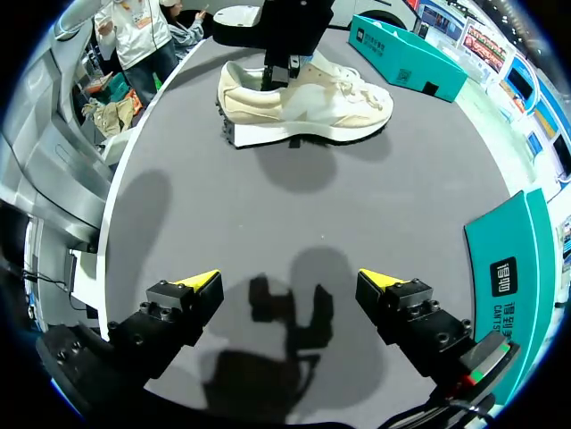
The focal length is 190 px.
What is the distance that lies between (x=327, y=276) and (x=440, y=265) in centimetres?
17.5

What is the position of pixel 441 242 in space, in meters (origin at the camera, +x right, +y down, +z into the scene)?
(0.228, 0.056, 0.213)

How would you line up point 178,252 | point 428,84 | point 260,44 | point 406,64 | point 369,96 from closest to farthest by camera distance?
1. point 260,44
2. point 178,252
3. point 369,96
4. point 406,64
5. point 428,84

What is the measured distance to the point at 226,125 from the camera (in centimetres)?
26.2

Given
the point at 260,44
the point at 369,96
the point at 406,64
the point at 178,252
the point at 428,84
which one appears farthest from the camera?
the point at 428,84

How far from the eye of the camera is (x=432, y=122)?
1.064ft

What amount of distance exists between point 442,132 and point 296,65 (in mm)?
384

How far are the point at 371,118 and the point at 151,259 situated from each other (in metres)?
0.38

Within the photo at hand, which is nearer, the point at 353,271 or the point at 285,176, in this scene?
the point at 353,271

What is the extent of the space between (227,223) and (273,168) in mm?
97

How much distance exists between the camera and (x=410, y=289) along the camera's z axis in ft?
0.22

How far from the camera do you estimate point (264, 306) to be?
0.19 m

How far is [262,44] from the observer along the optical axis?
156 millimetres

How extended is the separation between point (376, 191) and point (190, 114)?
368mm

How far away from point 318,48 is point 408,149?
18.61 inches

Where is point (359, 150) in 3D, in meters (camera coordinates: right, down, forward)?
(0.110, -0.086, 0.274)

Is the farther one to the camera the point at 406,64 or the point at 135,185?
the point at 406,64

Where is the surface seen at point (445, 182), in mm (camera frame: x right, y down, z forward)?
(283, -41, 255)

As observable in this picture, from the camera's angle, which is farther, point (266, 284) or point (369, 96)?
point (369, 96)

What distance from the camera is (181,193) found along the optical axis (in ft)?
0.79

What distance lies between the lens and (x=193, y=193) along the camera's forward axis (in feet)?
0.79

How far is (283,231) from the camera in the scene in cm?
22.2

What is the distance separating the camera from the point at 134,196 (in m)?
0.24
